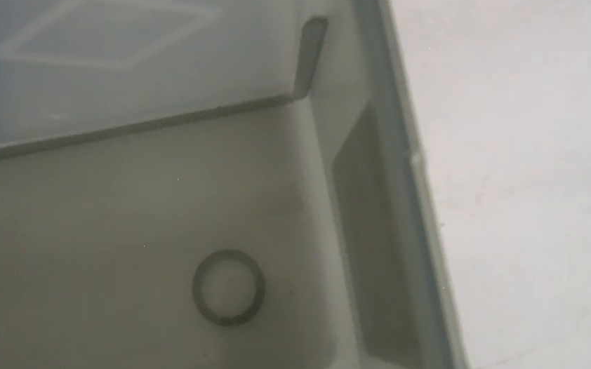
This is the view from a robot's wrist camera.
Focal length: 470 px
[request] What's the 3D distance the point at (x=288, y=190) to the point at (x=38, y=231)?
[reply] 5.6 cm.
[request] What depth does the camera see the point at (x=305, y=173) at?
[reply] 10.6 cm.
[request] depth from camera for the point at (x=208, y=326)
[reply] 9.6 cm.
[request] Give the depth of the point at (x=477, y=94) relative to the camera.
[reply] 11.6 cm.
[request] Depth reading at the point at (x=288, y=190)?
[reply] 10.4 cm.
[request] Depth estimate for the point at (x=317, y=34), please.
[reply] 8.5 cm.
